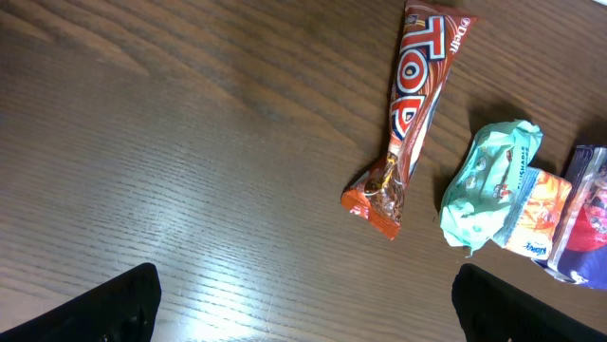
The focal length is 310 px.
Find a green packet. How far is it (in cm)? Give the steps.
Position in the image: (479, 198)
Endpoints: (455, 245), (518, 120)
Size in pixels = sqrt((518 - 455)^2 + (245 - 120)^2) = 140 px
Actual size ≈ 10.8 cm
Depth = focal length * actual size / size in pixels = 310 * 10.8 / 140 = 23.9 cm
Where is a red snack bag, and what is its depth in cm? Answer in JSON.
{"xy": [437, 27], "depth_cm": 20.9}
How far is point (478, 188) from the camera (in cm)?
24.3
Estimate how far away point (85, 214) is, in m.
0.219
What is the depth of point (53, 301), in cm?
22.7
